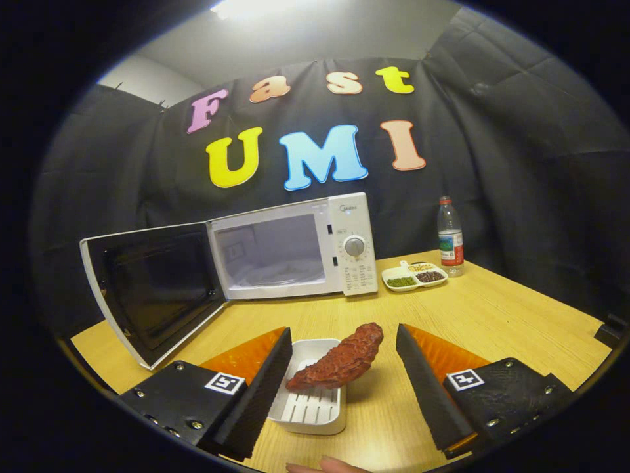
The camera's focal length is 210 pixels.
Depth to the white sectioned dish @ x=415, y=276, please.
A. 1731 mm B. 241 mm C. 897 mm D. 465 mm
D

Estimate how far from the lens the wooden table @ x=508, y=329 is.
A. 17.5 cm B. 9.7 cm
A

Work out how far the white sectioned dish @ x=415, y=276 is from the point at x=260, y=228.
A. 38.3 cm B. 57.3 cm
A

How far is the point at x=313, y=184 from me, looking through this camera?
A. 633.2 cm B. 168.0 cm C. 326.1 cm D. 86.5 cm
D

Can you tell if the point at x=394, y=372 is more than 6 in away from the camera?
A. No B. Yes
B

